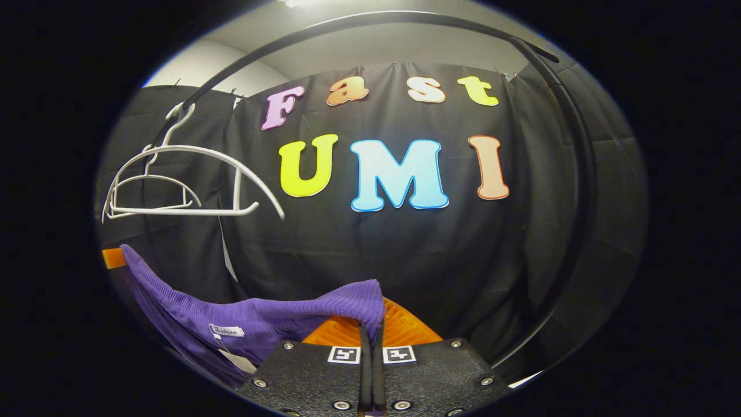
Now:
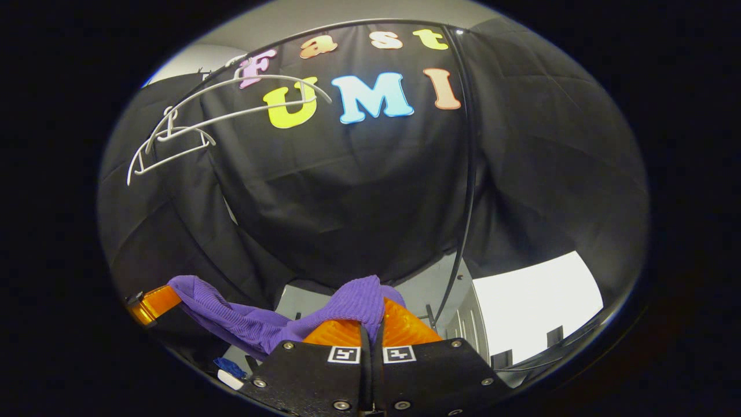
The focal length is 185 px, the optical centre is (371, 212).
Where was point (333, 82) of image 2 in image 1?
[353, 147]
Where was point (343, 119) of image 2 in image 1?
[355, 205]
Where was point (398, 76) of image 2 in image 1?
[435, 147]
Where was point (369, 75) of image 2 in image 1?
[398, 141]
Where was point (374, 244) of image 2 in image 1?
hidden
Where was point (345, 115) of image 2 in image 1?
[359, 200]
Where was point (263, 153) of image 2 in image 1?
[266, 218]
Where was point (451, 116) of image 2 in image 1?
[496, 209]
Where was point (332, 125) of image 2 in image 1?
[343, 207]
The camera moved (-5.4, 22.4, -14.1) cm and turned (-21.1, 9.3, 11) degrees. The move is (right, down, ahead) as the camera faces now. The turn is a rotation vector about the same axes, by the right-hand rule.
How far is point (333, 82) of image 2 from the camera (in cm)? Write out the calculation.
Match in image 1: (353, 147)
Lens distortion: too large to triangulate
Depth: about 67.9 cm
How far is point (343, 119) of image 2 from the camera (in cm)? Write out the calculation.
Match in image 1: (355, 205)
Lens distortion: too large to triangulate
Depth: about 75.7 cm
